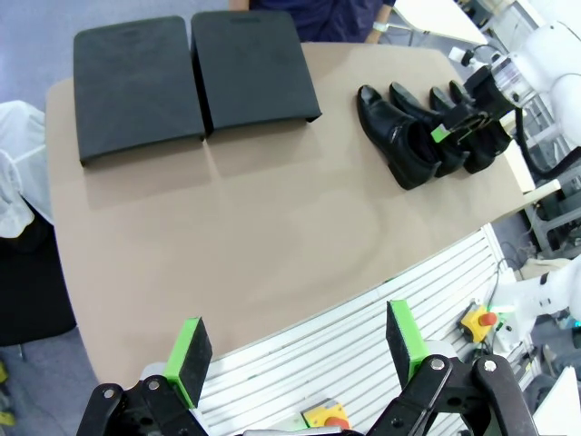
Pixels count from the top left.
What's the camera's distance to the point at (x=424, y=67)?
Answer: 89.3 centimeters
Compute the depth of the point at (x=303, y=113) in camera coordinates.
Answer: 59.2 centimeters
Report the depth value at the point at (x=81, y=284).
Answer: 43.7 centimeters
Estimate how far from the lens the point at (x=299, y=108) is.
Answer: 58.8 centimeters
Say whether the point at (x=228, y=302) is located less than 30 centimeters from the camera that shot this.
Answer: no
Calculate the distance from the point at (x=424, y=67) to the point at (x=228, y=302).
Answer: 88.9 centimeters
